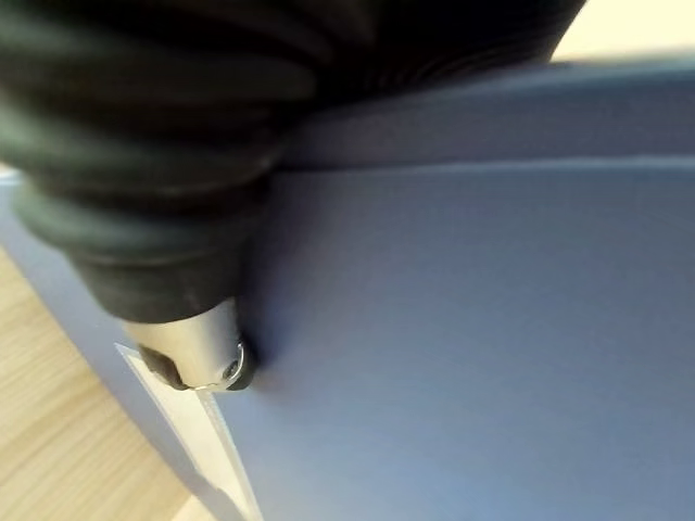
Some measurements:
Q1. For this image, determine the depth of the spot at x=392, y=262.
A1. roughly 7.8 cm

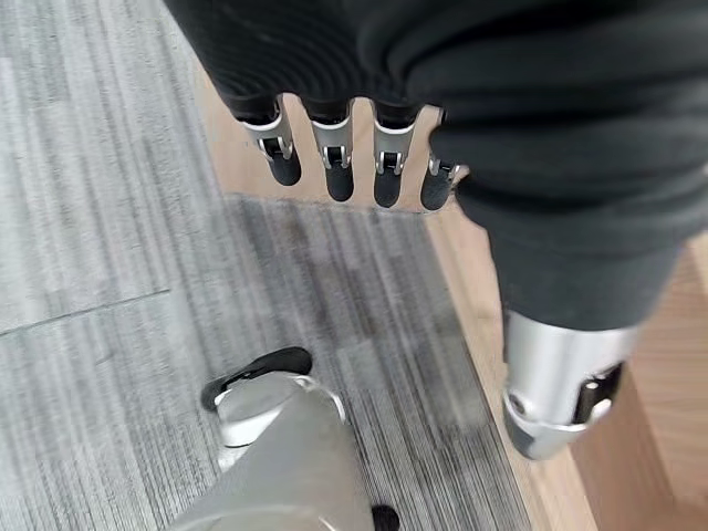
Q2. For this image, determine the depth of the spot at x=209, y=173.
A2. roughly 62.2 cm

